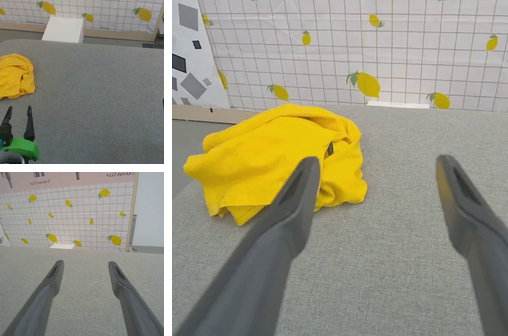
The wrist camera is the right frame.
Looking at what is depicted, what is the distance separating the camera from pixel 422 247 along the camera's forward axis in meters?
0.256

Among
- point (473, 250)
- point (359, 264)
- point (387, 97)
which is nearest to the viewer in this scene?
point (473, 250)

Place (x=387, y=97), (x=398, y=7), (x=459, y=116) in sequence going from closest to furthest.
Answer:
(x=459, y=116), (x=398, y=7), (x=387, y=97)

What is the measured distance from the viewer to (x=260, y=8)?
3.028ft

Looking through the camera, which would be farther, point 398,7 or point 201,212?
point 398,7

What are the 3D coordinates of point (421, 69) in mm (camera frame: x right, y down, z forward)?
(259, -317, 906)

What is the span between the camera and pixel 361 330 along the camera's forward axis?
0.709 ft

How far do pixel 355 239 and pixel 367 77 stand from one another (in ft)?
2.609

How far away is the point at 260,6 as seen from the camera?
920 millimetres

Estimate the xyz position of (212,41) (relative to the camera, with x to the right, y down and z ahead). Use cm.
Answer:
(-44.6, -44.4, 103.9)

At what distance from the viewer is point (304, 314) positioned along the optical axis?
231mm

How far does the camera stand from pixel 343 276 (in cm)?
24.7

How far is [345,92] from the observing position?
1029mm

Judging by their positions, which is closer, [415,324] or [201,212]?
[415,324]

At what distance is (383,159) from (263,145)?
0.143m

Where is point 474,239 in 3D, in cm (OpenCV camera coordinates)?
(3.4, 1.8, 7.4)

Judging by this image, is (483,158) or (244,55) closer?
(483,158)

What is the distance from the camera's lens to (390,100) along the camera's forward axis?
0.992 m

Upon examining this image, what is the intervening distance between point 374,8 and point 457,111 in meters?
0.542

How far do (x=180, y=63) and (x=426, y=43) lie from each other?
2.974 feet

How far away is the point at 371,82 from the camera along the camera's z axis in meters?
0.979

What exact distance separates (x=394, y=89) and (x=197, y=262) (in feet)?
2.739

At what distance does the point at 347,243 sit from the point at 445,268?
0.085 metres
